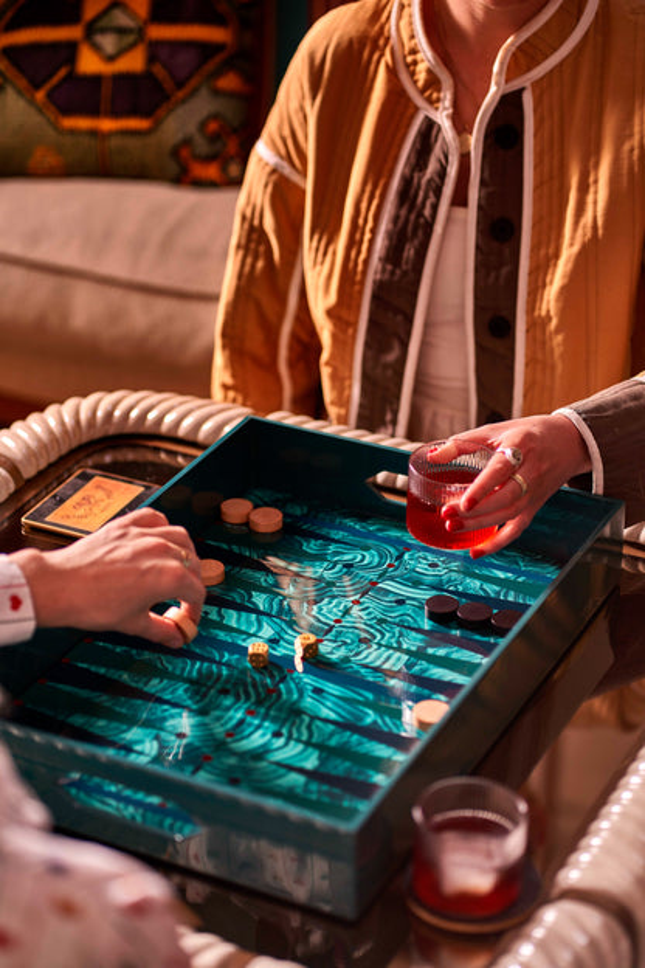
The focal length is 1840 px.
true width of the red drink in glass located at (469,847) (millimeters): 72
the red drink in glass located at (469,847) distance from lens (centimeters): 119
